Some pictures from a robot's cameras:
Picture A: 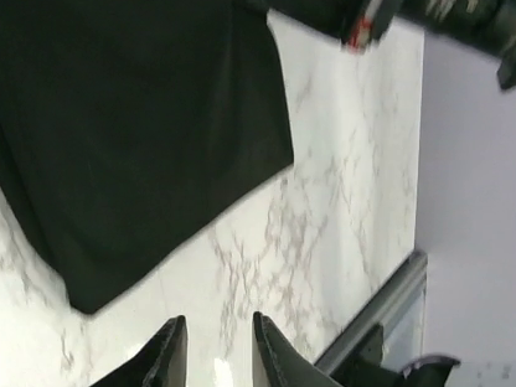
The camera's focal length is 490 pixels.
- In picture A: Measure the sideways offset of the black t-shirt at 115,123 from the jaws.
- left: 2 in
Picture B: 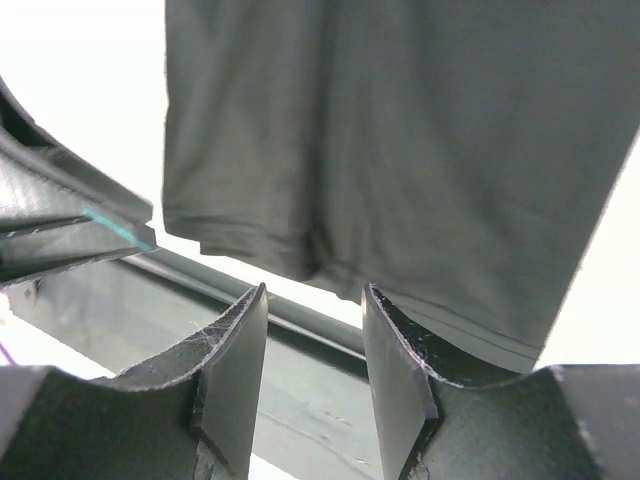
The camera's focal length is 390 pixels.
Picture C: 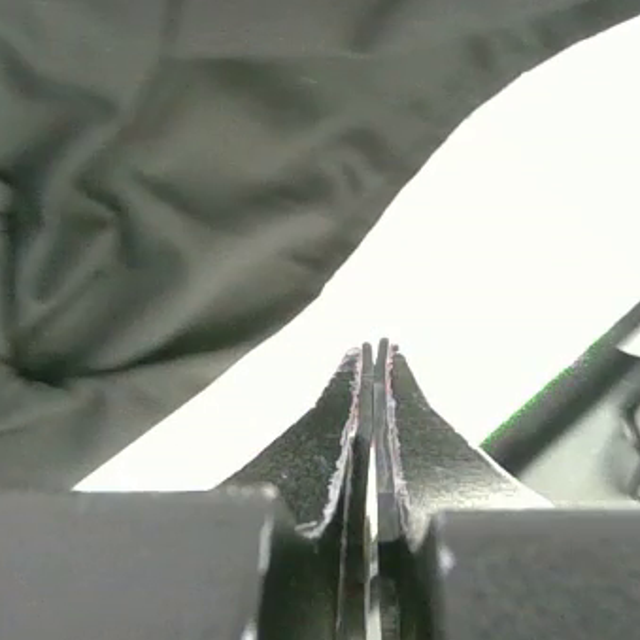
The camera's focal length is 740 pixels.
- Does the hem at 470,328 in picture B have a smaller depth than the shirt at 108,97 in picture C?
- yes
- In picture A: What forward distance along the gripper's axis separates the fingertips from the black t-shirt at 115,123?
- 6 in
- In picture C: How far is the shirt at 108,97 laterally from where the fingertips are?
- left: 3 in
